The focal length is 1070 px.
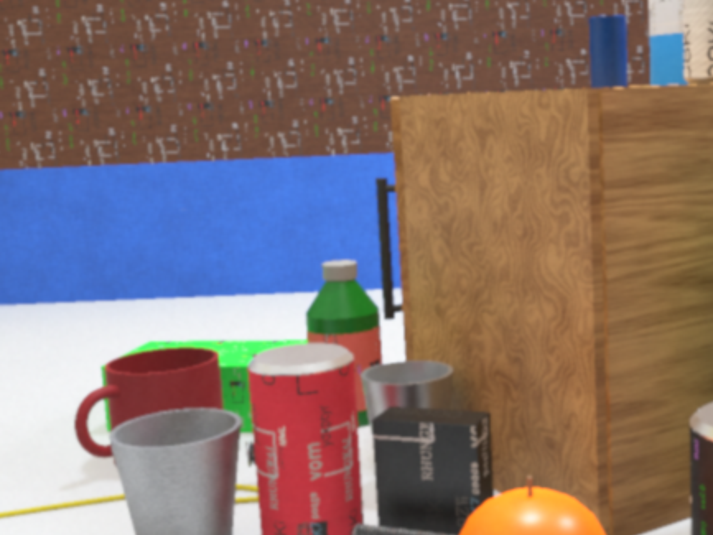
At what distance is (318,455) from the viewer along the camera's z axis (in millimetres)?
661

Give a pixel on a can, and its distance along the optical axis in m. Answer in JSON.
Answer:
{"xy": [307, 448], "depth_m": 0.659}

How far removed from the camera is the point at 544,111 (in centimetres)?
64.6

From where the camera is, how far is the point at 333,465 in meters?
0.67

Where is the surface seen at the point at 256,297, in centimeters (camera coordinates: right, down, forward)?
(-14.5, 4.3, 158.1)

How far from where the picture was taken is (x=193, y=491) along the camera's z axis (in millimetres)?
660

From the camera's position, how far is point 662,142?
2.070 feet

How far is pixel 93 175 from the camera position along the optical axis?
5.241ft

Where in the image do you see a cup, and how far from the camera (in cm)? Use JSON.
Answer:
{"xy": [180, 483], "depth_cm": 65.6}

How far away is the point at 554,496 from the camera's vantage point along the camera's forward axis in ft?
1.78

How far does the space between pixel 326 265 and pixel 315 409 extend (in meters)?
0.28

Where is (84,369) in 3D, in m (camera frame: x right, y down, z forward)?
(-0.294, 0.111, 1.209)

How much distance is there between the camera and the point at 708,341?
0.67 metres

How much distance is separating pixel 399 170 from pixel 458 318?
13.1 centimetres
